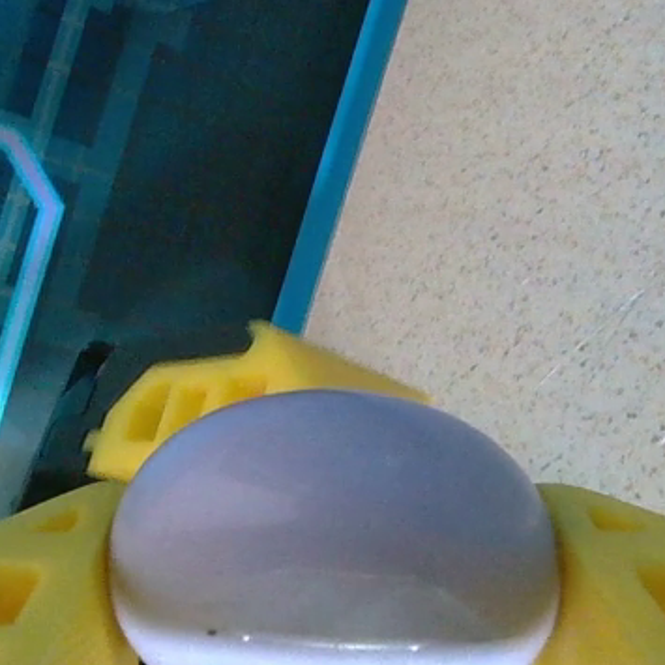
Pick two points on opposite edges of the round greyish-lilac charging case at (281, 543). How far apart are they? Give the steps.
True size: about 4.6 cm
Opposite edges: (111, 543), (555, 543)
Apparent size = 555 - 111 = 444 px
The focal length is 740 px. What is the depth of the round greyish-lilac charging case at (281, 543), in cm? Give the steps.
Depth = focal length * true size / apparent size = 740 * 4.6 / 444 = 7.7 cm
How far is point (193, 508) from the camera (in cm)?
7.5
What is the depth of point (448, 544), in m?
0.073
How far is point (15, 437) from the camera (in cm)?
59.9
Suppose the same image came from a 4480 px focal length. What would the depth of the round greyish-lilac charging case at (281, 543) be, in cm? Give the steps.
Depth = focal length * true size / apparent size = 4480 * 4.6 / 444 = 46.4 cm
